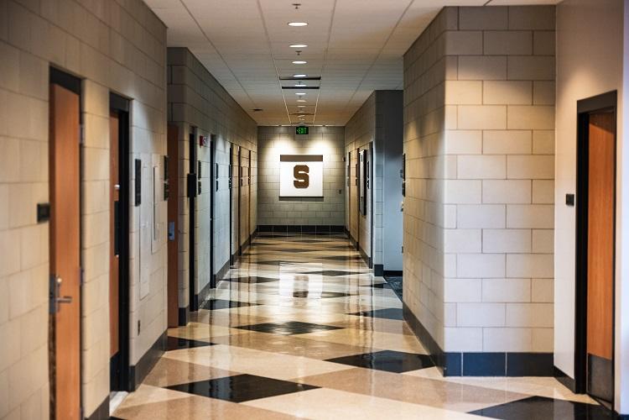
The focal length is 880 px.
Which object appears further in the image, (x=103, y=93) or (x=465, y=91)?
(x=465, y=91)

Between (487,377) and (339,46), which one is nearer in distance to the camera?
(487,377)

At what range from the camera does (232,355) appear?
24.5 ft

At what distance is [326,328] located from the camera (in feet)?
29.0

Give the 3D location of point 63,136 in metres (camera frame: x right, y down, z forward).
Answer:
(-1.27, -0.37, 4.45)

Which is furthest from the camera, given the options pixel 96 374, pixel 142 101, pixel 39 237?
pixel 142 101

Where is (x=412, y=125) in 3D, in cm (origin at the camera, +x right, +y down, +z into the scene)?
(96, -83, 864)

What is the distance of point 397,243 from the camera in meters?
13.2

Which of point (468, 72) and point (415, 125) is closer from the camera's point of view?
point (468, 72)

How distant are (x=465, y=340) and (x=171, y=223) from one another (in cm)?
318

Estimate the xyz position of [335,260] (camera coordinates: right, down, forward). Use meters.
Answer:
(0.38, 0.91, 15.66)

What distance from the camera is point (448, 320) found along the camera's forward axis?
6.83m

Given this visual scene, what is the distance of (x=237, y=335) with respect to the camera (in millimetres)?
8406

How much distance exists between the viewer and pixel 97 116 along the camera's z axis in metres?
5.18

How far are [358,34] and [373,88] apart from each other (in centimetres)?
483

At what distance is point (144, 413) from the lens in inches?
221

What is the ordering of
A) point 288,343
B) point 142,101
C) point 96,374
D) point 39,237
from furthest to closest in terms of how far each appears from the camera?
point 288,343, point 142,101, point 96,374, point 39,237

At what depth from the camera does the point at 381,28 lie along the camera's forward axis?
7.69 meters

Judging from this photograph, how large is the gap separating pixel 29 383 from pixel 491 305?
3978 mm

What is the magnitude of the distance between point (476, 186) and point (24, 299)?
396 cm

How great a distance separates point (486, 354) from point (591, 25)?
2582mm

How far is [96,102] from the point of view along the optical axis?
5.13m

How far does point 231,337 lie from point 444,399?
2816 mm
